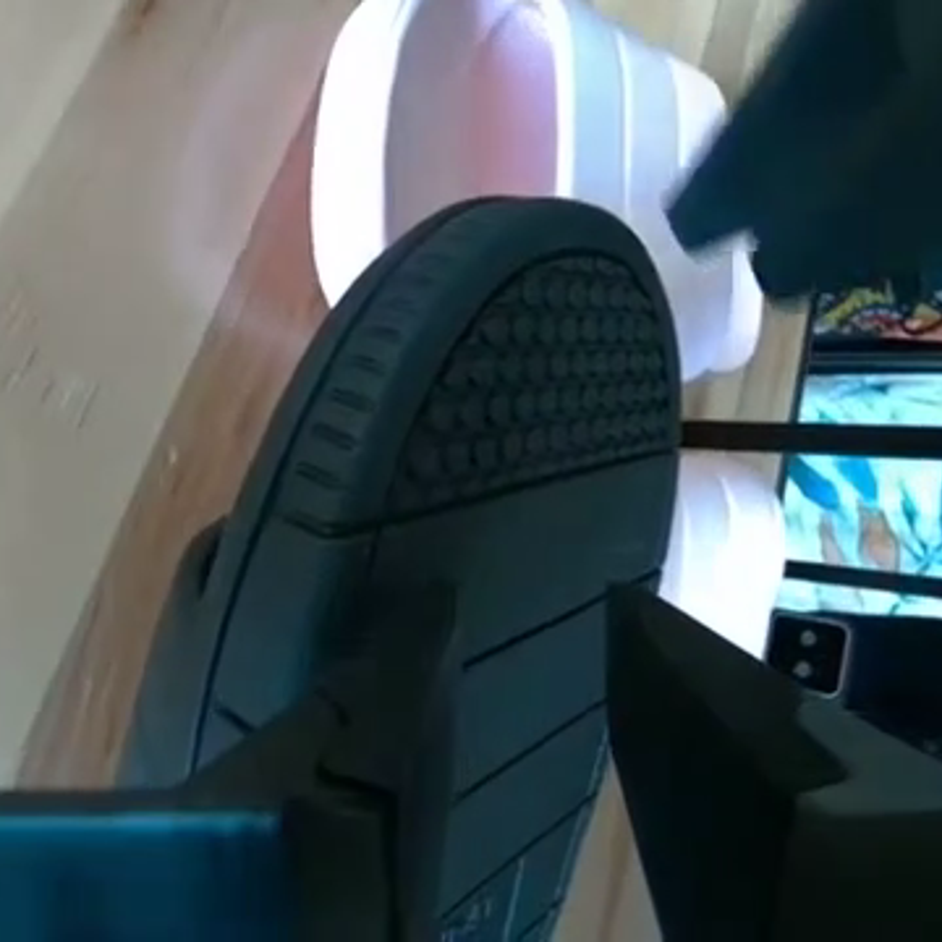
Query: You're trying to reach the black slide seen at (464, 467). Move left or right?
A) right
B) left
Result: B
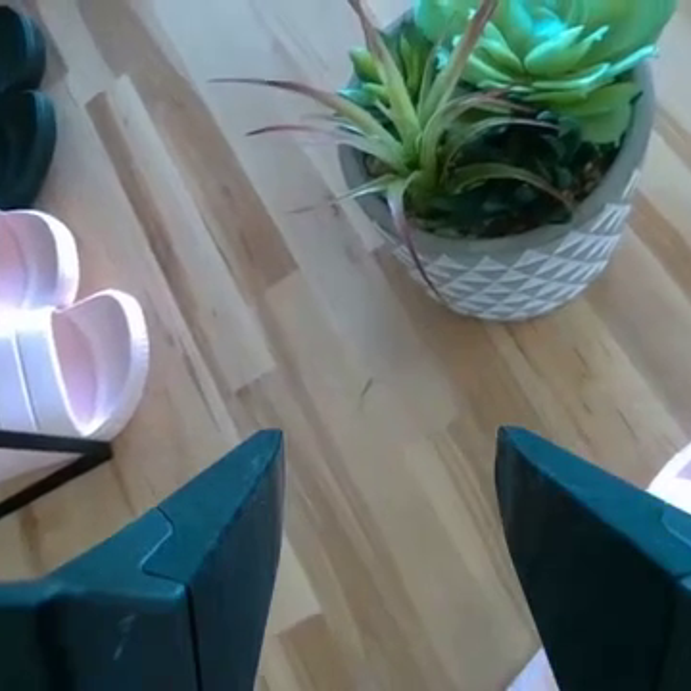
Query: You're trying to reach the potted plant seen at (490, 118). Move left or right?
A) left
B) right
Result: B
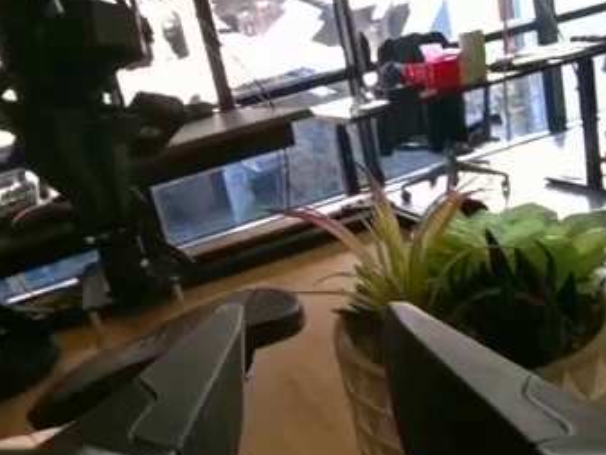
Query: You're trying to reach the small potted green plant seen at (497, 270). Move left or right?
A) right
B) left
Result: A
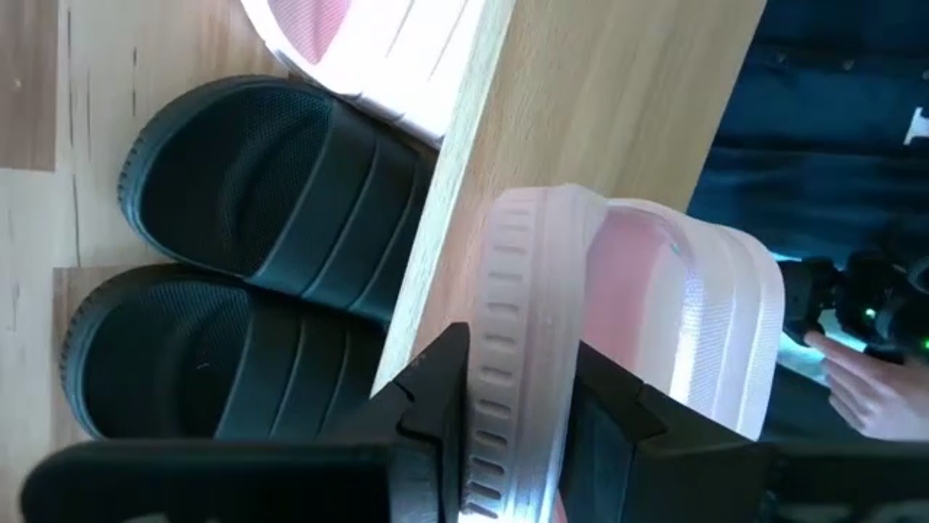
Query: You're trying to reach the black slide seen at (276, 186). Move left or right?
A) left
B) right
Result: A
